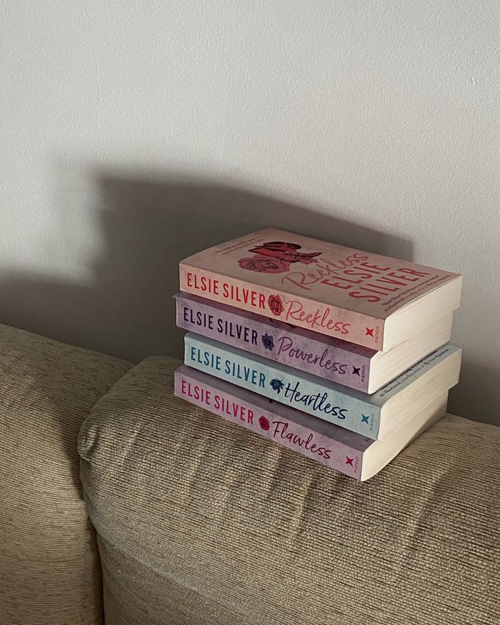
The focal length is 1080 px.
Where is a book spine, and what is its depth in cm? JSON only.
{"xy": [284, 307], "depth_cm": 86.7}
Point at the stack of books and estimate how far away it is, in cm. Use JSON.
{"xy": [317, 344], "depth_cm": 86.4}
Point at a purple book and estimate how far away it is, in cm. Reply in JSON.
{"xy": [306, 344], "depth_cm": 87.0}
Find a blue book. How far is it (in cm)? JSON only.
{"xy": [331, 393], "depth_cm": 86.8}
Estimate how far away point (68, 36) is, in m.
1.109
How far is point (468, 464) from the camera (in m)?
0.895
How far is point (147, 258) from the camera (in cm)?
116.9
